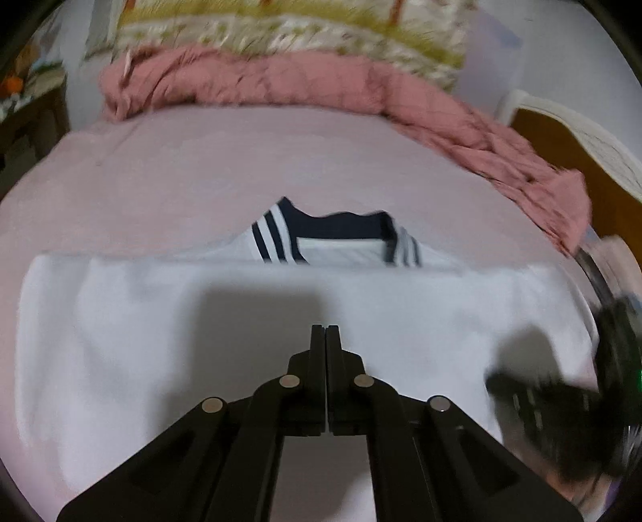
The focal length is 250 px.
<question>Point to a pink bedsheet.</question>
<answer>(181, 161)</answer>
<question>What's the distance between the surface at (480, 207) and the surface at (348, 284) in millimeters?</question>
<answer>Roughly 412 mm in a straight line.</answer>
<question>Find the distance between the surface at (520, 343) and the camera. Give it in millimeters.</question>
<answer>Depth: 180 mm.</answer>
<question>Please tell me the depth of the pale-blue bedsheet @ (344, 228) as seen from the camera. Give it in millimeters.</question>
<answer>There isn't a pale-blue bedsheet in this view.</answer>
